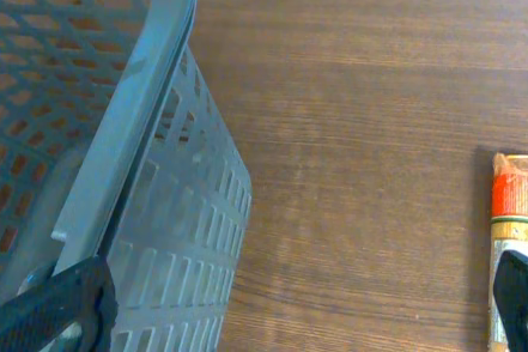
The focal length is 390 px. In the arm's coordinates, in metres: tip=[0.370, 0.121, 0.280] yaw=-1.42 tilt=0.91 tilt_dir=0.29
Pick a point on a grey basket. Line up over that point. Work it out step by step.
Grey basket: at (24, 192)
Where the gripper would land: (359, 308)
Error right in the picture ≈ -0.342 m
Error up in the picture ≈ 0.108 m
Picture right, in the arm's axes = (cos(yaw), sin(yaw)) = (cos(-1.42), sin(-1.42)) = (0.150, -0.989)
Picture up, in the arm's axes = (-sin(yaw), cos(yaw)) = (0.989, 0.150)
Move = error right · picture right + error up · picture up = -0.342 · (0.150, -0.989) + 0.108 · (0.989, 0.150) = (0.056, 0.354) m
New position = tip + move = (0.370, 0.121) + (0.056, 0.354) = (0.426, 0.475) m
Distance to move = √(0.056² + 0.354²) = 0.358 m
Lined up already (within 0.02 m)? 0.358 ≥ 0.02, so no
